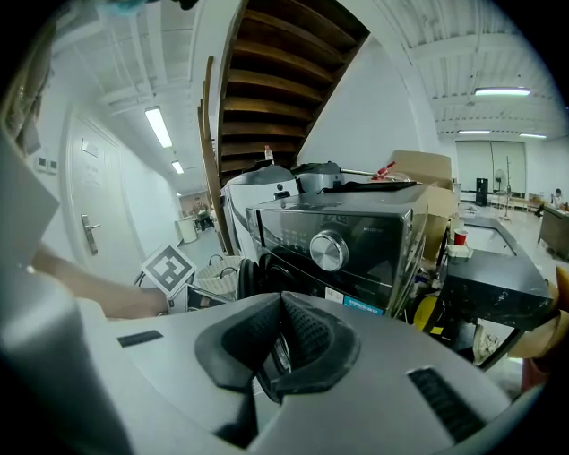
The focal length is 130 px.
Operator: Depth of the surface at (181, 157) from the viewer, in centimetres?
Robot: 293.9 cm
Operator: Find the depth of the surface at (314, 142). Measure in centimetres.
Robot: 168.2 cm
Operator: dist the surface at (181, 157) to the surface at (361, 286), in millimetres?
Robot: 4532 mm
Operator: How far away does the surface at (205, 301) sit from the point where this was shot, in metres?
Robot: 0.190 m
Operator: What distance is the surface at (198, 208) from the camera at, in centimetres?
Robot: 380.9 cm
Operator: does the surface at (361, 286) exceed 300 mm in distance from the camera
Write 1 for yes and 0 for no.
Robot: 0
